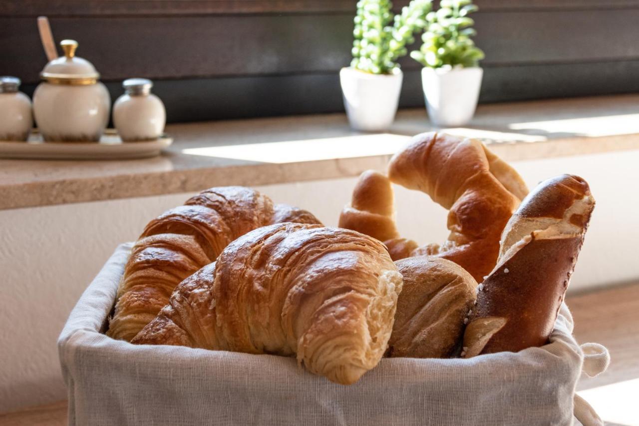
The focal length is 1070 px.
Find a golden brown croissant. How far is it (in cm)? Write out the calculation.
Position in the image: (289, 300)
Opposite edges: (134, 338), (399, 292)
Span in pixels = √((399 - 134)² + (338 - 292)²) = 269 px
Physical span ≈ 14.1 cm
Distance = focal length × physical span / span in pixels = 1070 × 14.1 / 269 = 56.1 cm
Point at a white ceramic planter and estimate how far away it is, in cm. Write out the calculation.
Position in the image: (371, 98)
Opposite edges: (354, 68), (385, 130)
Span in pixels = √((385 - 354)² + (130 - 68)²) = 69 px
Physical span ≈ 7.4 cm
Distance = focal length × physical span / span in pixels = 1070 × 7.4 / 69 = 114.8 cm
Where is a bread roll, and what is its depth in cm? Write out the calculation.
Position in the image: (431, 308)
Opposite edges: (417, 357), (444, 259)
Span in pixels = √((444 - 417)² + (357 - 259)²) = 102 px
Physical span ≈ 5.5 cm
Distance = focal length × physical span / span in pixels = 1070 × 5.5 / 102 = 57.7 cm
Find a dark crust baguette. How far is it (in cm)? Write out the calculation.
Position in the image: (531, 269)
Opposite edges: (490, 352), (575, 176)
Span in pixels = √((575 - 490)² + (352 - 176)²) = 195 px
Physical span ≈ 10.4 cm
Distance = focal length × physical span / span in pixels = 1070 × 10.4 / 195 = 57.1 cm
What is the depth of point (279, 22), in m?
1.212
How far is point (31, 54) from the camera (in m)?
1.098
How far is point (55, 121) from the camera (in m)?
0.985
